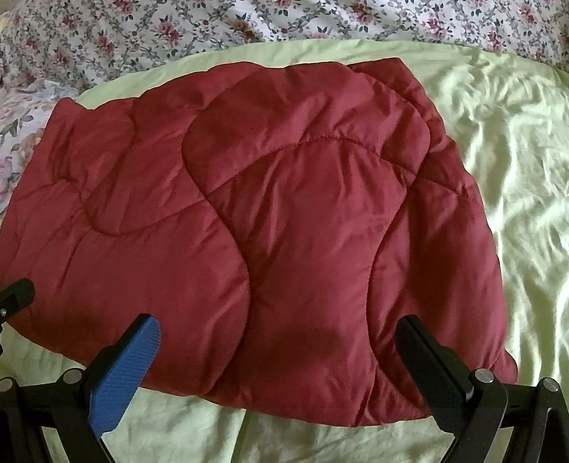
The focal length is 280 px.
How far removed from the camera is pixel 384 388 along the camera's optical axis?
119 millimetres

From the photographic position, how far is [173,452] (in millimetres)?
162

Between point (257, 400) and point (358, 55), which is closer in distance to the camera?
point (257, 400)

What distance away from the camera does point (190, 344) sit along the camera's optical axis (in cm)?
13.2

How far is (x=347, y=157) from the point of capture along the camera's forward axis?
17.4cm

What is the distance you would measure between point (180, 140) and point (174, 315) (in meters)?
0.138

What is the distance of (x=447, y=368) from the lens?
0.216ft

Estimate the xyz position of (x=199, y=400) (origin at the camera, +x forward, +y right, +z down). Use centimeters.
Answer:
(18.9, -6.7, 13.5)

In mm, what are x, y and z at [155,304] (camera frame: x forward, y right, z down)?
(139, -70, 40)

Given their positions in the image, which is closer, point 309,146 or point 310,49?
point 309,146

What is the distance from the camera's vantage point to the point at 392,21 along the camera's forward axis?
0.371 metres

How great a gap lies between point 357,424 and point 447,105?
1.227 feet

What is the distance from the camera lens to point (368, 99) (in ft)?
0.672

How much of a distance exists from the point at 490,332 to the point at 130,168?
0.259m

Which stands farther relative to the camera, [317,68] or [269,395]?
[317,68]

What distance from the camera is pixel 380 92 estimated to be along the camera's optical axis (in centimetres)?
21.3

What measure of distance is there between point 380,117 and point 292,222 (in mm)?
113
